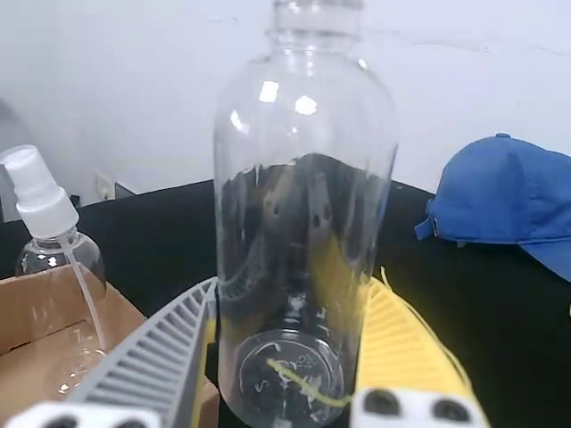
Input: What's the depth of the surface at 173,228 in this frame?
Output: 46.4 cm
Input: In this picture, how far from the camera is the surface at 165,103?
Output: 117.5 cm
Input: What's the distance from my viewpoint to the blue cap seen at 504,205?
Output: 45.4 cm
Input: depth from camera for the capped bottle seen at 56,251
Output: 18.1 cm
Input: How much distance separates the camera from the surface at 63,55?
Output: 149.5 cm
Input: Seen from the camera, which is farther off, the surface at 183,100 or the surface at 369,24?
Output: the surface at 183,100
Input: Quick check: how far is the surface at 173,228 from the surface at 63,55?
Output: 135.9 cm
